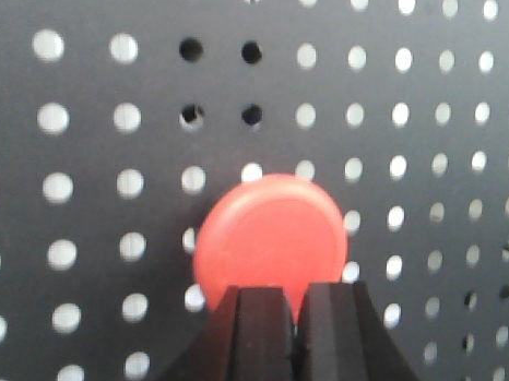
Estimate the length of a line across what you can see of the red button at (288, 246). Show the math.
True size ≈ 4.1 cm
Edge pixels: (198, 234), (347, 255)
Size in the image = sqrt((347 - 198)^2 + (255 - 234)^2) = 150 px
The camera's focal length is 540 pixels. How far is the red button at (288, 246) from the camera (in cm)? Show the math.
Depth = focal length * true size / size in the image = 540 * 4.1 / 150 = 14.8 cm
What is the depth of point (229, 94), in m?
0.154
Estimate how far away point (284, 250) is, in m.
0.140
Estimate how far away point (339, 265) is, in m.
0.145
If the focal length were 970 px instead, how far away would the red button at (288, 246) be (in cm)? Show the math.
Depth = focal length * true size / size in the image = 970 * 4.1 / 150 = 26.5 cm
